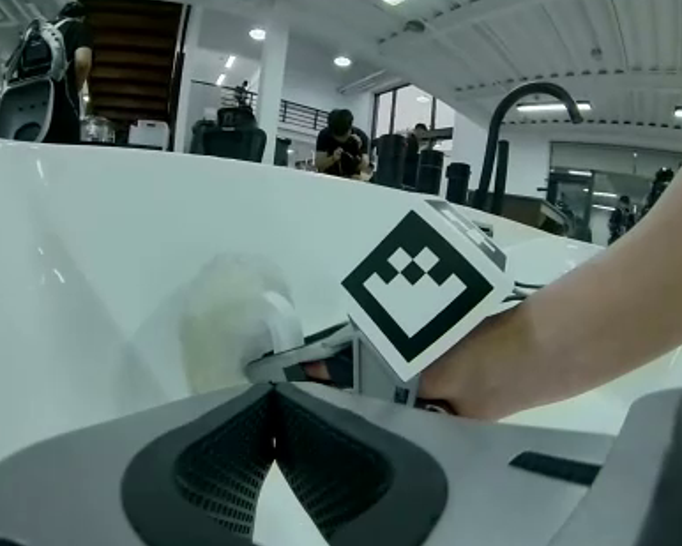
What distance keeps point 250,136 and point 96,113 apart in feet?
10.732

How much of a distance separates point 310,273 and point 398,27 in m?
3.767

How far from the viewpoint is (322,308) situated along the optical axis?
1.064 ft

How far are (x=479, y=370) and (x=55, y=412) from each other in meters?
0.341

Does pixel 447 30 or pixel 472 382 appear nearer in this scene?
pixel 472 382

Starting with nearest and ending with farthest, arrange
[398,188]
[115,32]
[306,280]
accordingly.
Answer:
1. [306,280]
2. [398,188]
3. [115,32]

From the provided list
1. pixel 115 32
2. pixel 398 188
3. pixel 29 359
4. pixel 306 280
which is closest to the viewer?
pixel 29 359

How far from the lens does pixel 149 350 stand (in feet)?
0.669

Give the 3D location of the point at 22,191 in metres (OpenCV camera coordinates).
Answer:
(-0.259, -0.065, 0.114)

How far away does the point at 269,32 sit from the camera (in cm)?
213.7

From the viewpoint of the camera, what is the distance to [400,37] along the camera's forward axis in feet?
8.912

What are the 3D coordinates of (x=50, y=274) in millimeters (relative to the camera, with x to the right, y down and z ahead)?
(-238, 7, 140)

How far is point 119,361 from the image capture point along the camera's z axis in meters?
0.185

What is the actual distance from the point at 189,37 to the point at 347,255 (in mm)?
3458

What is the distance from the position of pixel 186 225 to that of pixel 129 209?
54 millimetres

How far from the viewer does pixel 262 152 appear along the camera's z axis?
5.655ft

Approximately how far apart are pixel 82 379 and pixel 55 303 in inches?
2.97

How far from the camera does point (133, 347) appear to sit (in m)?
0.194

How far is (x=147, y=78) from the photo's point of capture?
2374mm

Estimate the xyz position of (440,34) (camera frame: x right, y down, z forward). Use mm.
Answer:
(1321, -2646, 2432)

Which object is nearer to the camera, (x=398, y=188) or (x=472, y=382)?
(x=472, y=382)

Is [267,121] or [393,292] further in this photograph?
[267,121]

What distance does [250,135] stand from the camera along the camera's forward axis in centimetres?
159.1
